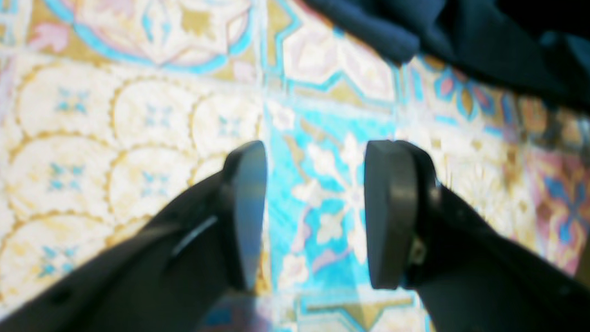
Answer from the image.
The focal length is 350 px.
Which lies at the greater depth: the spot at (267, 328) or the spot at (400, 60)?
spot at (400, 60)
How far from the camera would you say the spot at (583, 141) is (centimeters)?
24.7
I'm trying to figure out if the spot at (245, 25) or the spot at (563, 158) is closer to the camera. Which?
spot at (245, 25)
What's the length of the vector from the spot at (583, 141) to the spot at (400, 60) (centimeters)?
17.2
